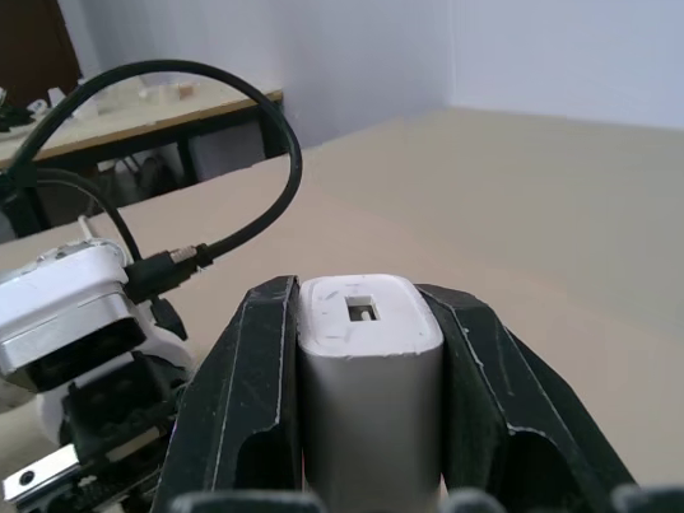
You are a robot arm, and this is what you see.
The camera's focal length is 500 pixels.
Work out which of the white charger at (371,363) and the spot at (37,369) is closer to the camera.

I'd say the white charger at (371,363).

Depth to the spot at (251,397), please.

I'd estimate 6.0 centimeters.

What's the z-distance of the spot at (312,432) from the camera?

It's roughly 7.6 centimeters from the lens.

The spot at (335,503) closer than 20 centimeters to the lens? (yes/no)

Yes

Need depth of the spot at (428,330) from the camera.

7.7 centimeters.

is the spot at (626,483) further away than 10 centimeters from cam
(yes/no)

No

